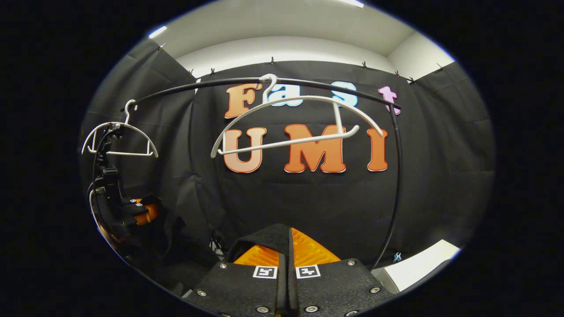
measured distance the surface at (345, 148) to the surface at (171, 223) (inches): 56.5
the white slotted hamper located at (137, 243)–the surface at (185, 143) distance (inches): No white slotted hamper in view
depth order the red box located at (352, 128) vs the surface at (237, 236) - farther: Can't see any red box
